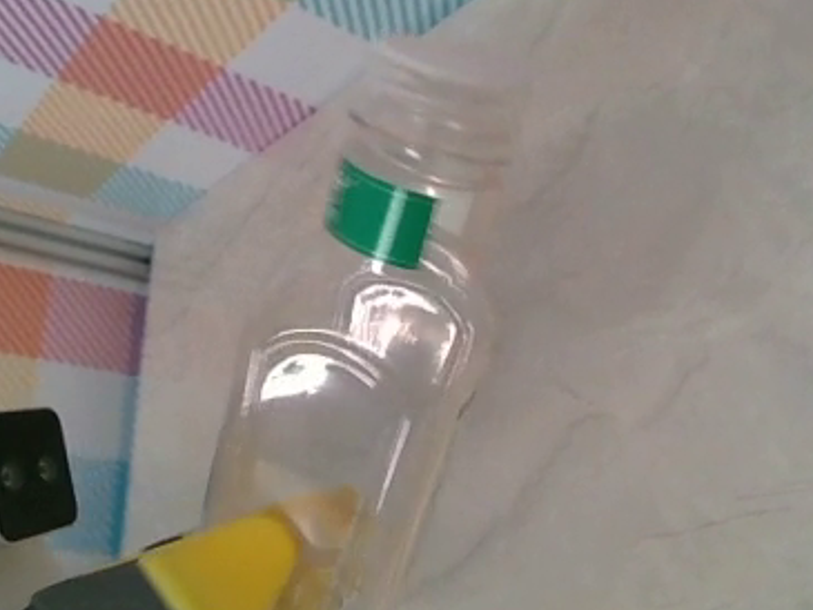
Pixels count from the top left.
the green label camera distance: 20 centimeters
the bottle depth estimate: 23 centimeters
